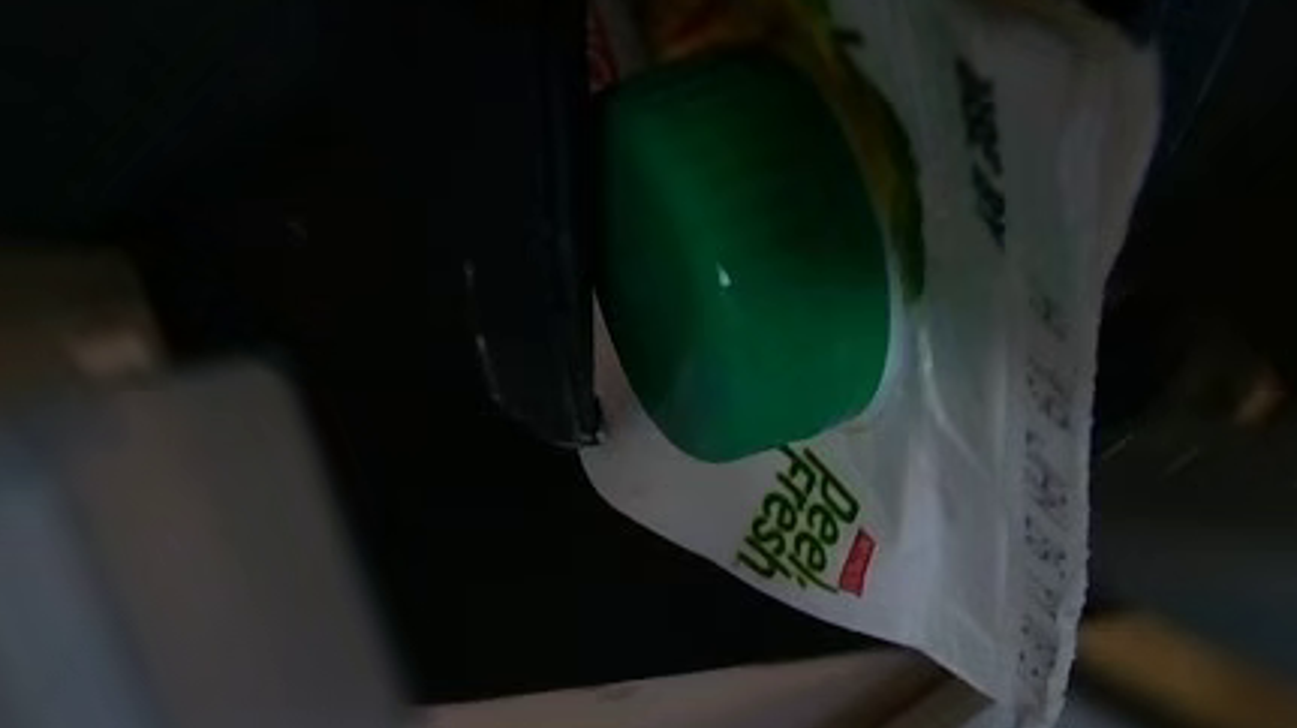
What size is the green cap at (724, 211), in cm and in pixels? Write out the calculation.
Actual size: about 2.5 cm
Edge pixels: (682, 64), (791, 439)
Size in pixels = sqrt((791 - 682)^2 + (439 - 64)^2) = 391 px
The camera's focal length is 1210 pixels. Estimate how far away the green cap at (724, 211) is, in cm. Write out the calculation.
Distance from the camera = focal length * actual size / size in pixels = 1210 * 2.5 / 391 = 7.7 cm
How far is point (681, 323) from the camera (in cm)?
7.8
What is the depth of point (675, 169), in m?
0.07
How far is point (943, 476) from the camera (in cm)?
8.4
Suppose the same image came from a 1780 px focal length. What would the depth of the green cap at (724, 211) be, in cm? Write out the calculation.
Distance from the camera = focal length * actual size / size in pixels = 1780 * 2.5 / 391 = 11.4 cm
